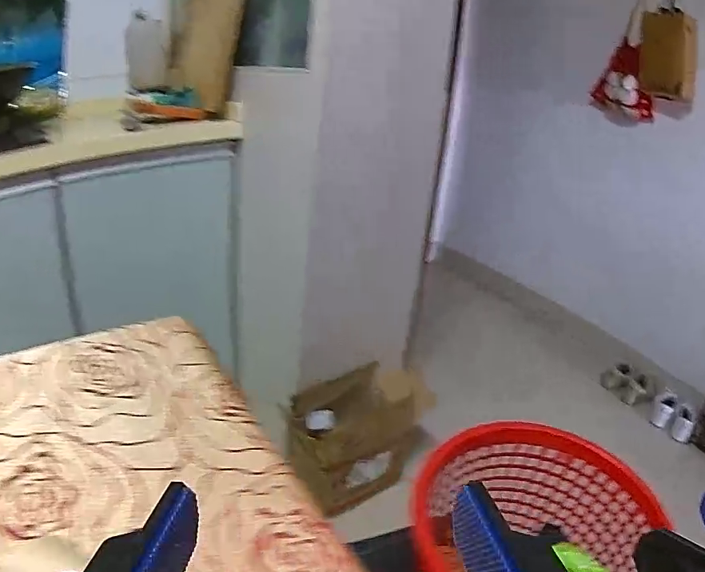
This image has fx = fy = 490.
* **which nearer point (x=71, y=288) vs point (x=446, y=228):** point (x=71, y=288)
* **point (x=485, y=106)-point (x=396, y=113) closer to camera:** point (x=396, y=113)
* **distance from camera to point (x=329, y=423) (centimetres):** 105.8
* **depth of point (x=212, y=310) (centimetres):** 112.6
